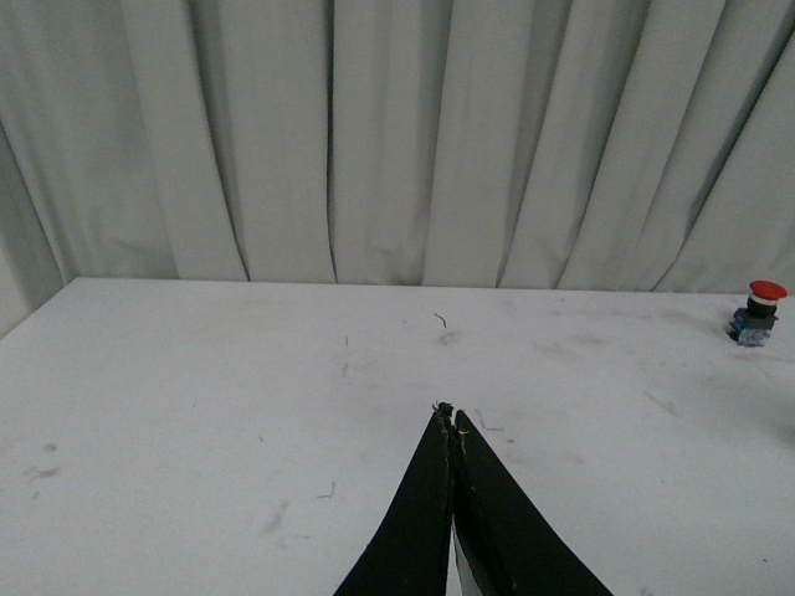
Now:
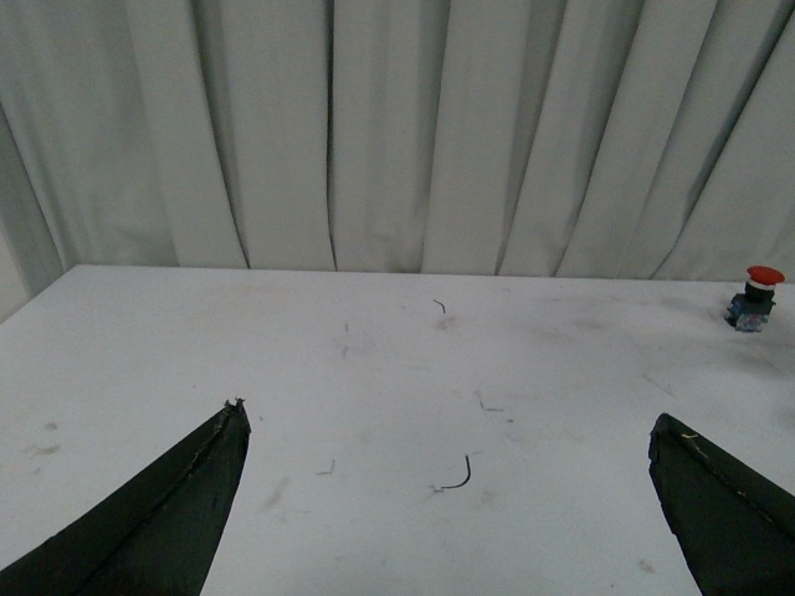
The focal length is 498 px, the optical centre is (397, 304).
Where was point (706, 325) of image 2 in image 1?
[707, 340]
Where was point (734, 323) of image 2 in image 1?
[736, 337]
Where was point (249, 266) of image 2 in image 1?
[249, 279]
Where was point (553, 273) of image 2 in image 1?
[554, 286]
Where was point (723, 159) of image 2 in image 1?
[725, 173]
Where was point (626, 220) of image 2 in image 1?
[628, 233]
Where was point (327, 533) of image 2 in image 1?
[327, 560]
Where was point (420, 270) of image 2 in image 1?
[421, 282]
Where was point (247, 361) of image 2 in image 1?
[247, 379]
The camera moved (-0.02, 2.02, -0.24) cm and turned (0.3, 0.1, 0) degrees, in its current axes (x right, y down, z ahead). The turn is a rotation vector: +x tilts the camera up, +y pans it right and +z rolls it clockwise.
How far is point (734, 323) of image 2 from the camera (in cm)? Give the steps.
Same point in image 1: (736, 337)
Lens distortion: small
With the camera's turn undone = (736, 337) rotated by (-0.3, -0.1, 0) degrees = (735, 340)
Parallax in y = 340 - 323 = 17 px
Pixels from centre = 340 - 304 = 36 px
Depth = (focal length * move down - pixels from centre * move ahead) / parallax = (498 * 2.02 - 36 * (-0.24)) / 17 = (1005.96 - (-8.64)) / 17 = 1014.6 / 17 = 59.7 cm
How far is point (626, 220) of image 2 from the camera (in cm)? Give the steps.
Same point in image 1: (628, 233)
Lens distortion: small
With the camera's turn undone = (628, 233) rotated by (-0.3, -0.1, 0) degrees = (627, 236)
Parallax in y = 236 - 220 = 16 px
Pixels from centre = 236 - 304 = -68 px
Depth = (focal length * move down - pixels from centre * move ahead) / parallax = (498 * 2.02 - (-68) * (-0.24)) / 16 = (1005.96 - 16.32) / 16 = 989.64 / 16 = 61.9 cm
